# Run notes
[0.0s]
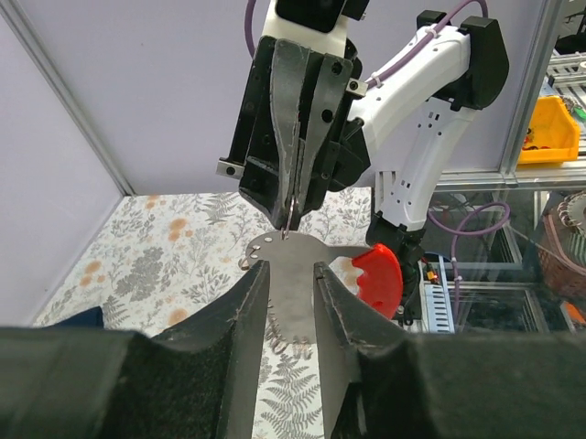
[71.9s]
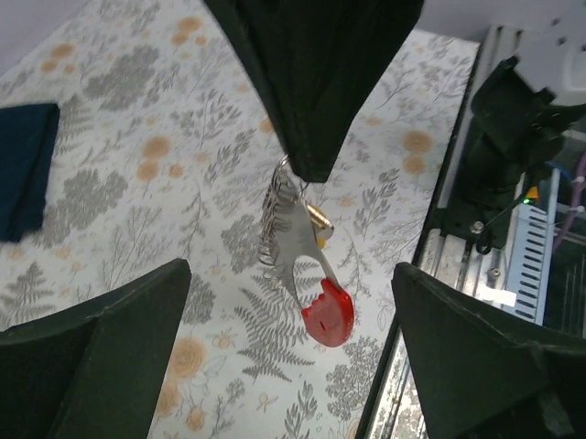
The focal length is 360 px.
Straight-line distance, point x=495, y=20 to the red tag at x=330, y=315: 64.2 cm.
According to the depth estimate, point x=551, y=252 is 39.4 cm from the camera.
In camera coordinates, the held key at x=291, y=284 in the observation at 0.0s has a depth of 17.0 cm.
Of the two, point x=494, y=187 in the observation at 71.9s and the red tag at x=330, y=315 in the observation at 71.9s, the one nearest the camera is the red tag at x=330, y=315 in the observation at 71.9s.
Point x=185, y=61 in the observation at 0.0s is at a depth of 76.7 cm.
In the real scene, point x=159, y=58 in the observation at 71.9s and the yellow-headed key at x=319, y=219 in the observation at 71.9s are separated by 55.2 cm, point to point.
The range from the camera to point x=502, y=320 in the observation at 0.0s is 57.5 cm.
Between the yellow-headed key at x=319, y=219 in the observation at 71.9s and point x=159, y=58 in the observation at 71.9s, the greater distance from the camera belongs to point x=159, y=58 in the observation at 71.9s.
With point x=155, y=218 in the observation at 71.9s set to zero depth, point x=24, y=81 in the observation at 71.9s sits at 13.4 cm.
